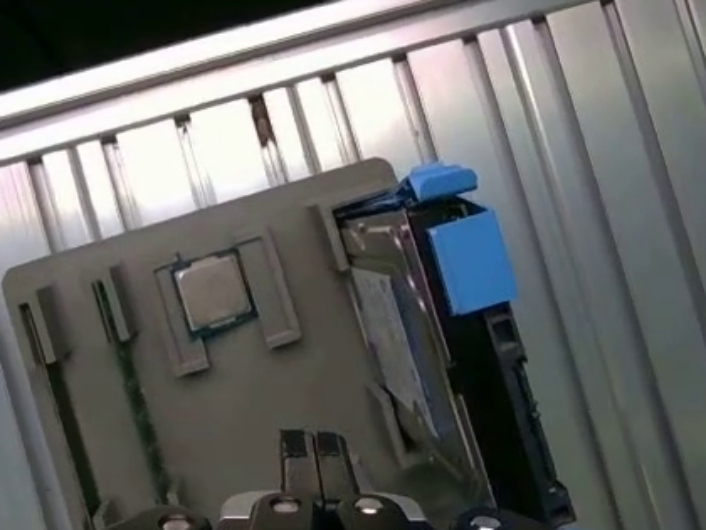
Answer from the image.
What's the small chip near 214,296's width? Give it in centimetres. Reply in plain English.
The breadth of the small chip near 214,296 is about 3.1cm.

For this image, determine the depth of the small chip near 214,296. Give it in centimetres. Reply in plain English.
The small chip near 214,296 sits 32.6cm from the camera.

